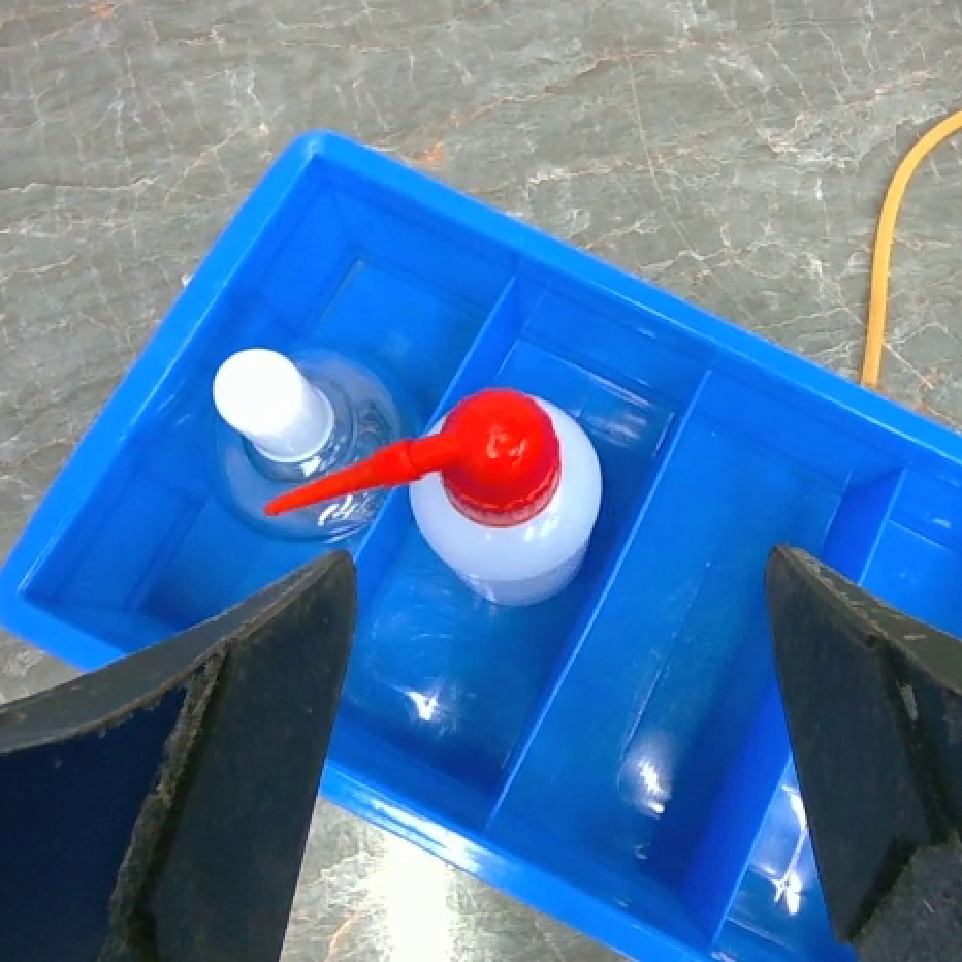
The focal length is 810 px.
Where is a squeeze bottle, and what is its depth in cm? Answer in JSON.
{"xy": [506, 519], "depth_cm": 21.9}
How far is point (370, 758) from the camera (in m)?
0.274
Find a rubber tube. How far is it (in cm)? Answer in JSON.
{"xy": [888, 219], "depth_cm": 39.1}
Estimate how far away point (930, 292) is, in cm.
38.8
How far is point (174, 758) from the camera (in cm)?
8.1
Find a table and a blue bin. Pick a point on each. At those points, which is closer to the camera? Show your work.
Table: at (83, 157), depth ≈ 37.7 cm
Blue bin: at (145, 488), depth ≈ 28.8 cm
Depths: 28.8 < 37.7
Closer to the camera: blue bin
